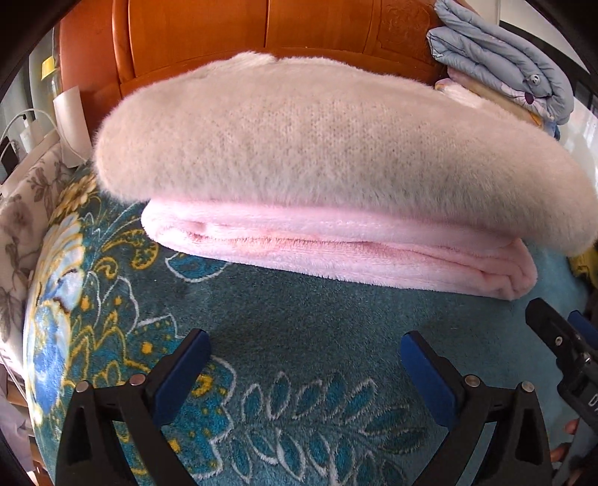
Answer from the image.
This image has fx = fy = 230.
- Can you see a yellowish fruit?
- Nope
- Give a pixel on a folded pink fleece garment, and its distance along the optical axis in millimeters.
- x=335, y=246, 117 mm
- Say the depth of the point at x=206, y=338. Reply in plain English.
- Estimated at 101 mm.
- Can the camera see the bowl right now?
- Nope
- What's the camera depth reading for the teal flowered bedspread at x=299, y=329? Reply in plain English.
- I'd estimate 116 mm.
- For the log: distance between the point at x=369, y=390 and the point at x=303, y=341? Reply in plain English.
- Around 42 mm.
